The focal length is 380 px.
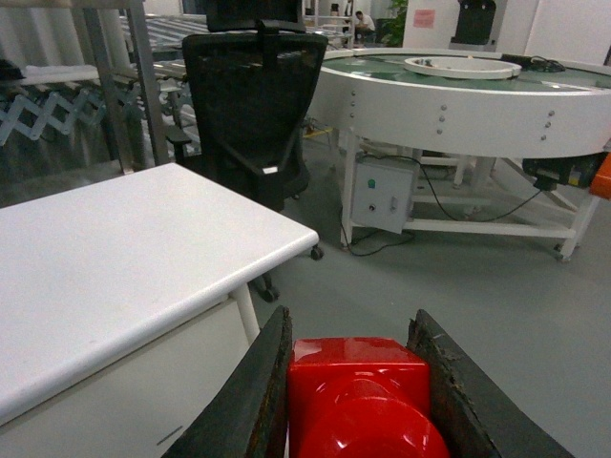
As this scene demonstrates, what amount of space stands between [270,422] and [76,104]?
1.88 metres

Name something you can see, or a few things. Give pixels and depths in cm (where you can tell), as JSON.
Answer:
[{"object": "red block", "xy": [357, 397], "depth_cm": 7.2}, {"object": "round white conveyor table", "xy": [457, 91]}]

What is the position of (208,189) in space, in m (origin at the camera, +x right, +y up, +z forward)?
(-0.212, 0.101, 0.798)

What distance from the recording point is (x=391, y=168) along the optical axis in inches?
66.33

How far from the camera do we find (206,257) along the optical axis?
1.911 ft

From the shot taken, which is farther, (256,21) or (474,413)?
(256,21)

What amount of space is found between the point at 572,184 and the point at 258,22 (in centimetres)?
150.4

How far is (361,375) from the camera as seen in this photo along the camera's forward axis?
80 mm

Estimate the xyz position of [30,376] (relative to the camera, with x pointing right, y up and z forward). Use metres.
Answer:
(-0.286, -0.142, 0.392)

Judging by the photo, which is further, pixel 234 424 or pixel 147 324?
pixel 147 324

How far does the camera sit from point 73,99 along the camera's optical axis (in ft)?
5.16

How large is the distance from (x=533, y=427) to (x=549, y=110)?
1.64m

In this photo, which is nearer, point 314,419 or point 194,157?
point 314,419

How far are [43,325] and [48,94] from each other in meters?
1.45

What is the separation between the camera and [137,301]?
49.2 centimetres

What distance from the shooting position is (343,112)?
1.67 meters

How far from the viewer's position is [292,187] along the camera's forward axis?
1562 mm

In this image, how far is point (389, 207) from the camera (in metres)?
1.78
